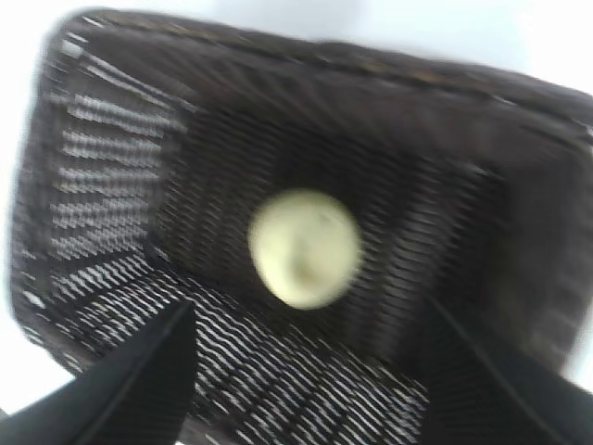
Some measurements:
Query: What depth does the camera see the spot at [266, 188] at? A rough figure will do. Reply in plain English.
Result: Along the camera's viewing axis, the spot at [266, 188] is 33 cm out.
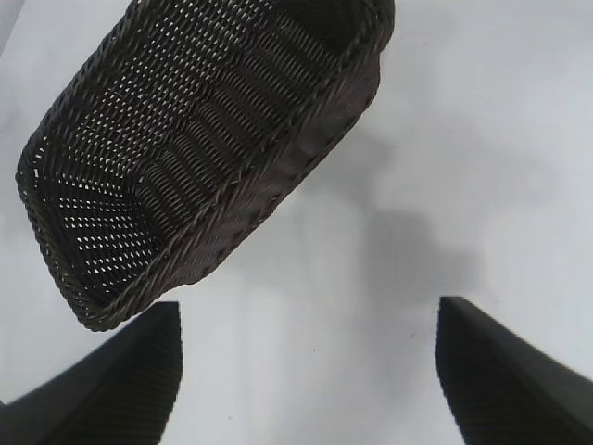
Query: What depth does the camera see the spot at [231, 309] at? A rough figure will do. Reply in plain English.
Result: Along the camera's viewing axis, the spot at [231, 309] is 38 cm out.
